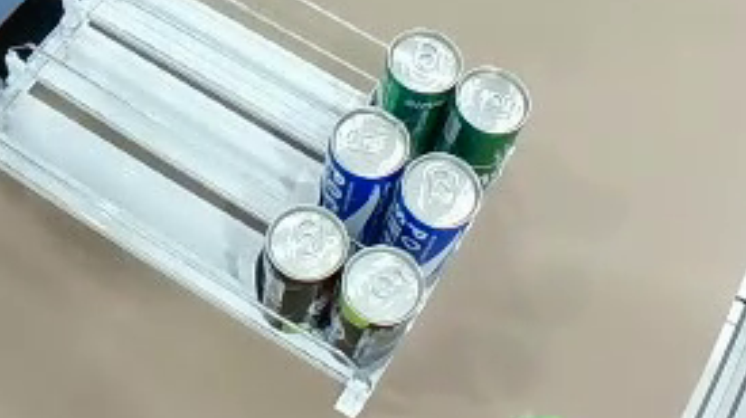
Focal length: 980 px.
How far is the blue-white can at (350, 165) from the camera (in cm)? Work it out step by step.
Physical span ~ 4.6 cm
Edge pixels: (325, 154), (392, 185)
Span in the image = sqrt((392 - 325)**2 + (185 - 154)**2) = 74 px
Depth = focal length * physical span / span in the image = 980 * 4.6 / 74 = 60.9 cm
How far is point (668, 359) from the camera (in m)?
0.700
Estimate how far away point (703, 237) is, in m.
0.748
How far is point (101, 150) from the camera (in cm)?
76.5
